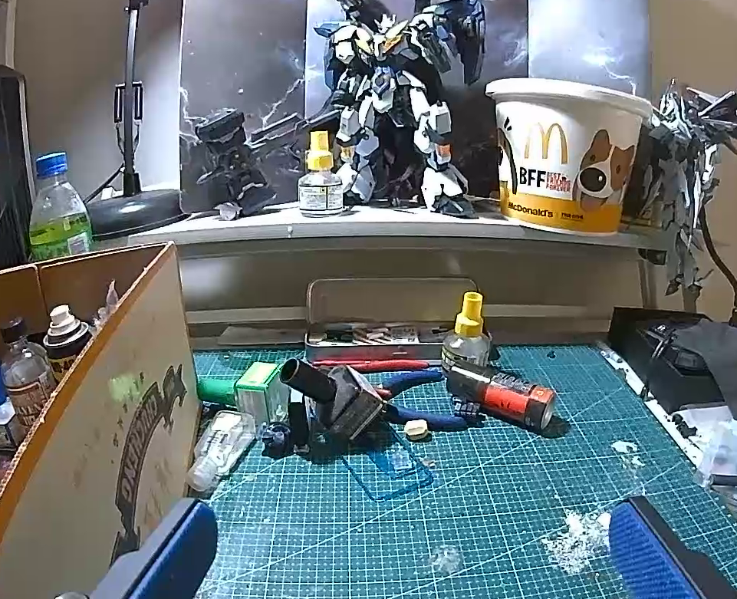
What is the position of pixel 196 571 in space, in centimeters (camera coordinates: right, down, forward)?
(-4.1, 6.0, 8.9)

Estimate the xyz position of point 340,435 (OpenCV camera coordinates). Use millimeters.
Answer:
(-22, 104, 354)

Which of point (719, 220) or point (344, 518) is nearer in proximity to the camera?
point (344, 518)

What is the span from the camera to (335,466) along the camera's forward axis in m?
0.339

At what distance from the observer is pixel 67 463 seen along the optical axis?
141mm

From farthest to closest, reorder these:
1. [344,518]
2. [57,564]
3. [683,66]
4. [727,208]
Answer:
[727,208]
[683,66]
[344,518]
[57,564]

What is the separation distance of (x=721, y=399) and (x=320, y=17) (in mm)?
629

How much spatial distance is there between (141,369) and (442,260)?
406mm

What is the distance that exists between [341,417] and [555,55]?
509mm

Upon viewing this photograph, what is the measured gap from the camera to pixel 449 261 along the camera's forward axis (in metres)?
0.580

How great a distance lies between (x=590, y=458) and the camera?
1.098ft

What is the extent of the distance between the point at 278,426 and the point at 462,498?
0.150 m

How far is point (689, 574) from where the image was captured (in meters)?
0.062

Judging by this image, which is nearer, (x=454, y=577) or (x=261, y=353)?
(x=454, y=577)

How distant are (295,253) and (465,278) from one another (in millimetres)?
209

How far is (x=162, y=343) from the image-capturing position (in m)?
0.302

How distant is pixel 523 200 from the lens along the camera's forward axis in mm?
447

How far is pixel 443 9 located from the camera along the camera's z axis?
419mm

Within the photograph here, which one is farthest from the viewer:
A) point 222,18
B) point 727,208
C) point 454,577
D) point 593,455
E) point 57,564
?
point 727,208

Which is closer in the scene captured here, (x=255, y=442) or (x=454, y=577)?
(x=454, y=577)

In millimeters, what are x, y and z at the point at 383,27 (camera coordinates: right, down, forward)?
(9, -293, 450)

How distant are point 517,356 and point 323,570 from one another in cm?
33.1

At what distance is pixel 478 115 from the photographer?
514mm
